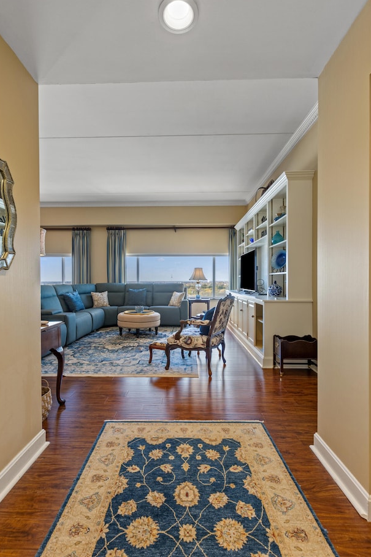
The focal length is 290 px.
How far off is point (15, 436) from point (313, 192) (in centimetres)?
380

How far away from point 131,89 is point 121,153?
160 cm

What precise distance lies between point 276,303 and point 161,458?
2.42 metres

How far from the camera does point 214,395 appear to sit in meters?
2.88

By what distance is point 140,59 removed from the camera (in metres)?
1.84

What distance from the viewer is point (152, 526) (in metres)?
1.35

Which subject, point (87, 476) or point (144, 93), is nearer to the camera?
point (87, 476)

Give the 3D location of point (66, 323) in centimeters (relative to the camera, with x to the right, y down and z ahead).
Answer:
(-192, 72, 464)

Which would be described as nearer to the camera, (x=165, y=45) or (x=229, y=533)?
(x=229, y=533)

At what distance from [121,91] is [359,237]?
8.45 ft

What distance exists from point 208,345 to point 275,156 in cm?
309

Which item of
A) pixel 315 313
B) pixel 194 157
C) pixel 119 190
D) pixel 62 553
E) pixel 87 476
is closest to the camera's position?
pixel 62 553

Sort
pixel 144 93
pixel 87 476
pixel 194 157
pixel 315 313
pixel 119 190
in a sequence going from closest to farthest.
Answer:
pixel 87 476 < pixel 144 93 < pixel 315 313 < pixel 194 157 < pixel 119 190

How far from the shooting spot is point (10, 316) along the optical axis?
1.70 m

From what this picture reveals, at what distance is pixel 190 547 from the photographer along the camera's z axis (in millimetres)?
1250

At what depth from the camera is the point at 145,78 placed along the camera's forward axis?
2.04m

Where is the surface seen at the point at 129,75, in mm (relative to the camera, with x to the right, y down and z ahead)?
(-395, -1419, 2004)

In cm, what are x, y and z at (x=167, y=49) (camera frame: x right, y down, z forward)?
(-11, -141, 176)

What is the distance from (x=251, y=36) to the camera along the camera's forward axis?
167cm

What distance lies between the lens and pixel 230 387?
308cm

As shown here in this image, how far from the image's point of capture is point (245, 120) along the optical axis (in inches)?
134

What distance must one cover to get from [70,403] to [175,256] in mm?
5392

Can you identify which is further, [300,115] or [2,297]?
[300,115]
